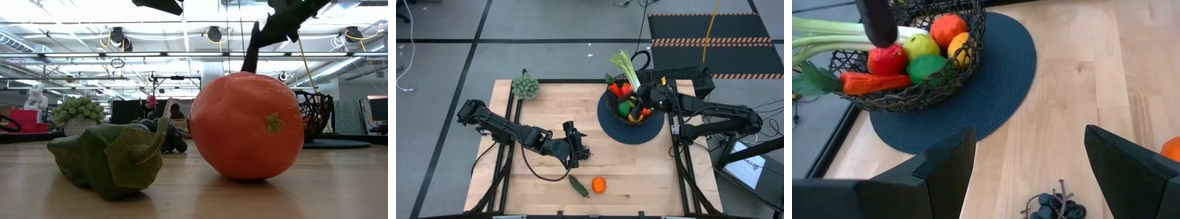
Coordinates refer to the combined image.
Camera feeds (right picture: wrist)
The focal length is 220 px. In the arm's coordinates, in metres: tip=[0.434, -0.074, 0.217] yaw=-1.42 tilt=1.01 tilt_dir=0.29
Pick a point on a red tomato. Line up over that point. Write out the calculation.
Red tomato: pixel (886, 60)
Spot straight below the gripper: (1052, 208)
Offset right in the image ≈ -0.265 m
Offset up in the image ≈ 0.242 m
Image right, in the arm's axes = (cos(yaw), sin(yaw)) = (cos(-1.42), sin(-1.42)) = (0.150, -0.989)
Image up, in the arm's axes = (-sin(yaw), cos(yaw)) = (0.989, 0.150)
Move = offset right × image right + offset up × image up = -0.265 × (0.150, -0.989) + 0.242 × (0.989, 0.150) = (0.200, 0.298) m
New position = tip + move = (0.434, -0.074) + (0.200, 0.298) = (0.634, 0.224) m
Length of the move = √(0.200² + 0.298²) = 0.359 m
Lined up to begin with (within 0.02 m)? 0.359 ≥ 0.02, so no
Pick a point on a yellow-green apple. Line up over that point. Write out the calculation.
Yellow-green apple: pixel (921, 44)
Spot straight below the gripper: (1052, 208)
Offset right in the image ≈ -0.216 m
Offset up in the image ≈ 0.290 m
Image right, in the arm's axes = (cos(yaw), sin(yaw)) = (cos(-1.42), sin(-1.42)) = (0.150, -0.989)
Image up, in the arm's axes = (-sin(yaw), cos(yaw)) = (0.989, 0.150)
Move = offset right × image right + offset up × image up = -0.216 × (0.150, -0.989) + 0.290 × (0.989, 0.150) = (0.254, 0.257) m
New position = tip + move = (0.434, -0.074) + (0.254, 0.257) = (0.688, 0.183) m
Length of the move = √(0.254² + 0.257²) = 0.361 m
Lined up to begin with (within 0.02 m)? 0.361 ≥ 0.02, so no
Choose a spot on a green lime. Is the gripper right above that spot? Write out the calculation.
Green lime: pixel (927, 68)
Spot straight below the gripper: (1052, 208)
Offset right in the image ≈ -0.188 m
Offset up in the image ≈ 0.222 m
Image right, in the arm's axes = (cos(yaw), sin(yaw)) = (cos(-1.42), sin(-1.42)) = (0.150, -0.989)
Image up, in the arm's axes = (-sin(yaw), cos(yaw)) = (0.989, 0.150)
Move = offset right × image right + offset up × image up = -0.188 × (0.150, -0.989) + 0.222 × (0.989, 0.150) = (0.191, 0.219) m
New position = tip + move = (0.434, -0.074) + (0.191, 0.219) = (0.625, 0.145) m
Length of the move = √(0.191² + 0.219²) = 0.291 m
Lined up (within 0.02 m)? 0.291 ≥ 0.02, so no
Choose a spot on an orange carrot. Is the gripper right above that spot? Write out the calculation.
Orange carrot: pixel (875, 82)
Spot straight below the gripper: (1052, 208)
Offset right in the image ≈ -0.286 m
Offset up in the image ≈ 0.205 m
Image right, in the arm's axes = (cos(yaw), sin(yaw)) = (cos(-1.42), sin(-1.42)) = (0.150, -0.989)
Image up, in the arm's axes = (-sin(yaw), cos(yaw)) = (0.989, 0.150)
Move = offset right × image right + offset up × image up = -0.286 × (0.150, -0.989) + 0.205 × (0.989, 0.150) = (0.160, 0.314) m
New position = tip + move = (0.434, -0.074) + (0.160, 0.314) = (0.594, 0.240) m
Length of the move = √(0.160² + 0.314²) = 0.352 m
Lined up (within 0.02 m)? 0.352 ≥ 0.02, so no
